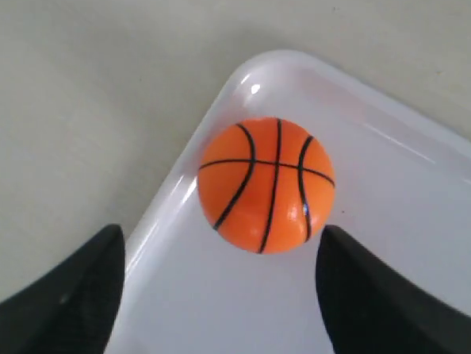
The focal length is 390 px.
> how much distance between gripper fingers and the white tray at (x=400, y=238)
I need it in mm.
107 mm
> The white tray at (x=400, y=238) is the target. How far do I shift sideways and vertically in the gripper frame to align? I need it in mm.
right 84 mm; down 32 mm
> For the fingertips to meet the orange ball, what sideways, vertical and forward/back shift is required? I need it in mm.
right 16 mm; up 9 mm; forward 31 mm
